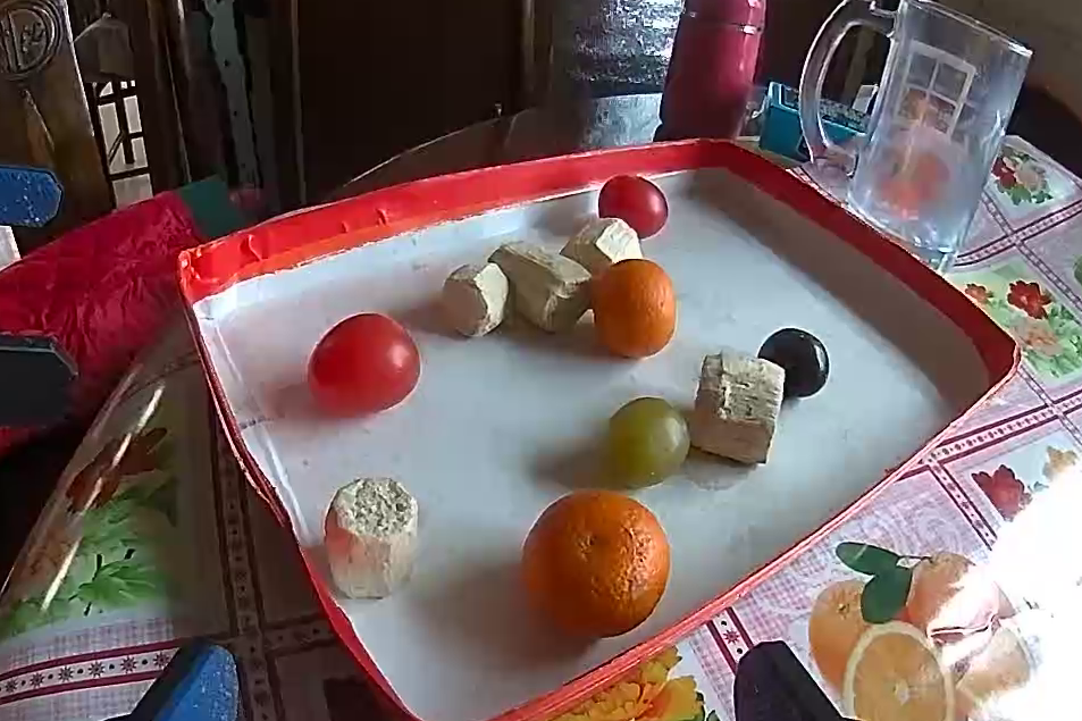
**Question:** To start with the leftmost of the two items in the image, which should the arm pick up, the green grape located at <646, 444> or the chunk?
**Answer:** The chunk.

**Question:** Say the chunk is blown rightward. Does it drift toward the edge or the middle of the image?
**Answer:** The middle.

